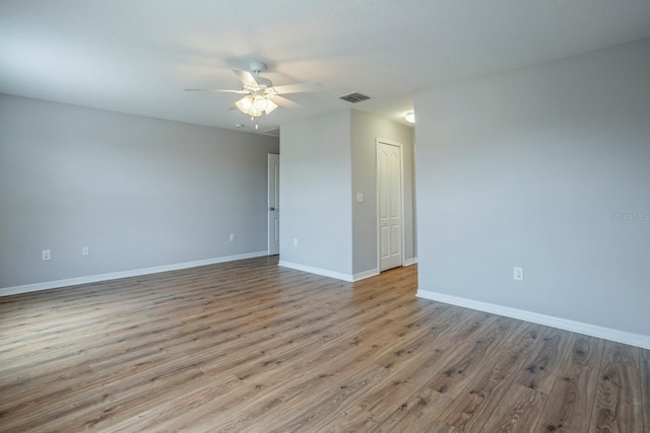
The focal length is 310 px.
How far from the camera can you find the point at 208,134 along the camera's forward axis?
561cm

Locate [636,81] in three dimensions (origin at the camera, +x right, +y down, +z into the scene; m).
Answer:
(2.49, -1.08, 2.51)

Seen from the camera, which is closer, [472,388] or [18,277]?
[472,388]

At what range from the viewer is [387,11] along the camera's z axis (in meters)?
2.16

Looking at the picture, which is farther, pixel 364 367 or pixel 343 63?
pixel 343 63

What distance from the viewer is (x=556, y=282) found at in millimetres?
2871

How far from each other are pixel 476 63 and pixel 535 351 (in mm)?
2542

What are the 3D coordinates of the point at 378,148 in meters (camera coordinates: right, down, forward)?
(0.83, -1.06, 4.90)

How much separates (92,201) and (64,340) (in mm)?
2495

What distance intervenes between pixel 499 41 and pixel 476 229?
5.81 ft

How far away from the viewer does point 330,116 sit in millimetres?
4656

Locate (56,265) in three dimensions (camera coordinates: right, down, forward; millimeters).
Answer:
(-3627, 658, 4234)

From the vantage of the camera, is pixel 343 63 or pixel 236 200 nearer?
pixel 343 63

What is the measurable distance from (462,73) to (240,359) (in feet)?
10.9

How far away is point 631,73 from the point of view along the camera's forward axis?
253cm

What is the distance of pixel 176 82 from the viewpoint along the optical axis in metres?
3.42

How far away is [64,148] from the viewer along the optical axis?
4.25 metres

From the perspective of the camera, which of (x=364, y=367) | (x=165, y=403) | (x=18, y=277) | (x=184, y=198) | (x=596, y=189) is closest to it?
(x=165, y=403)

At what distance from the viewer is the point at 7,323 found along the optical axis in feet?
9.85

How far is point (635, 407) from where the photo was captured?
1.75 meters

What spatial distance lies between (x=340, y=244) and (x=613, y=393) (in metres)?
3.18

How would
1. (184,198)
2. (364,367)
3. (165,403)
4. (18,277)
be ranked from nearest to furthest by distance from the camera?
(165,403) < (364,367) < (18,277) < (184,198)

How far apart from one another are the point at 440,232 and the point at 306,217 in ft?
7.26
